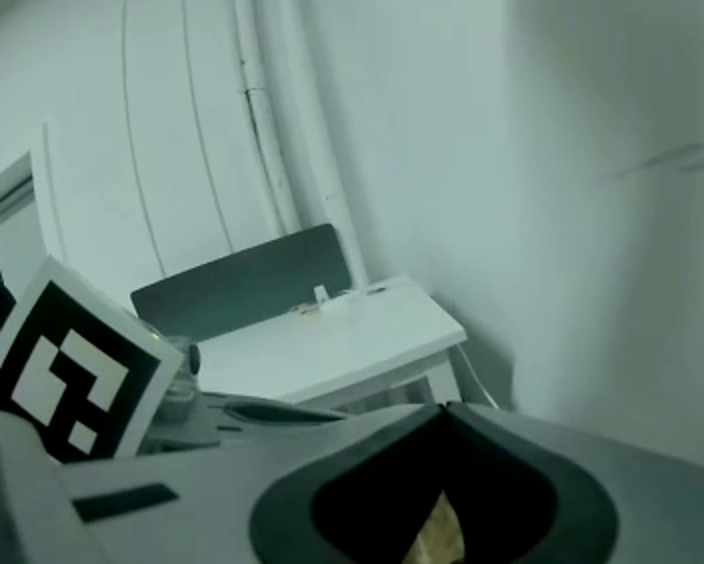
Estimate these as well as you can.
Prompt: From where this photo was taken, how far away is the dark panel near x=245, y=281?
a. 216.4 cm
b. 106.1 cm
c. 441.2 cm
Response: b

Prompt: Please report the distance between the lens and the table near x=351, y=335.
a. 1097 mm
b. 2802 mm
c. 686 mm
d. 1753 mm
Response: c

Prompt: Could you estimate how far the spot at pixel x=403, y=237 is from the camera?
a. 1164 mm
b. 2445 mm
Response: a

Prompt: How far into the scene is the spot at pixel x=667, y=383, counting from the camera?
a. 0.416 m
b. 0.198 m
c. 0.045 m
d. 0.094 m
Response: b

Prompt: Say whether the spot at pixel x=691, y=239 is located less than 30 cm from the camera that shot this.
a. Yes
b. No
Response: a

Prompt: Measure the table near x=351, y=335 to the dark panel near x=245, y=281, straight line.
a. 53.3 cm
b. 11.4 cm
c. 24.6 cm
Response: a

